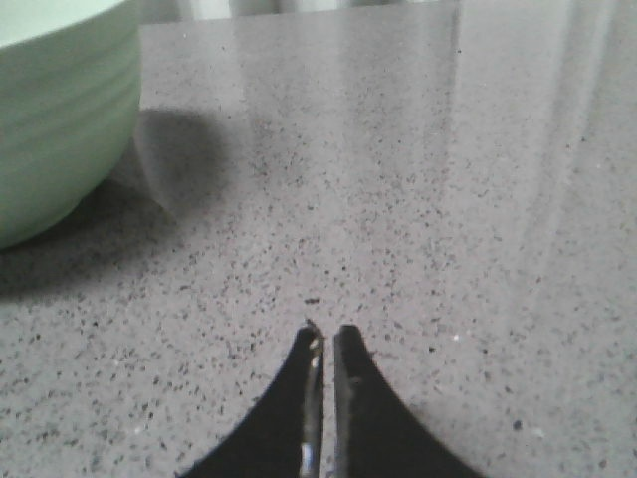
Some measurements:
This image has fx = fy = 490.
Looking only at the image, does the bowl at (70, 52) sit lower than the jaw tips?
no
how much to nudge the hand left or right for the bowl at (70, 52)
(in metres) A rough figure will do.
0.09 m to the left
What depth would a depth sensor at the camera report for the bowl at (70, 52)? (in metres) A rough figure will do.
0.18 m
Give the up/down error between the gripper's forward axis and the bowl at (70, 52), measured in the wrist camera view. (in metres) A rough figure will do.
0.07 m up
